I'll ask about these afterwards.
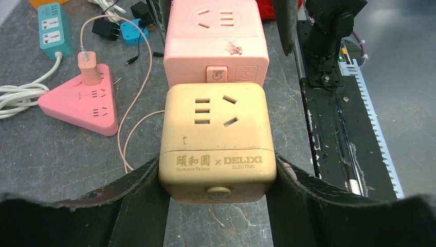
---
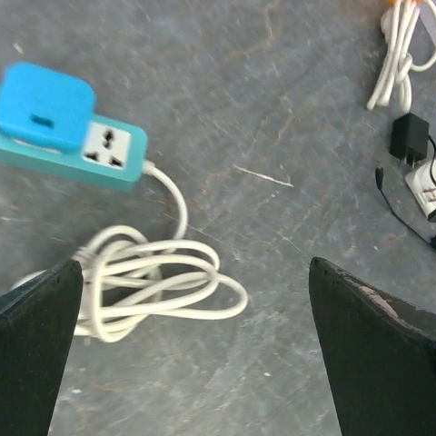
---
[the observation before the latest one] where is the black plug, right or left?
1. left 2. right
1
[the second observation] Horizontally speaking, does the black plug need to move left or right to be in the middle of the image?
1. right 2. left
2
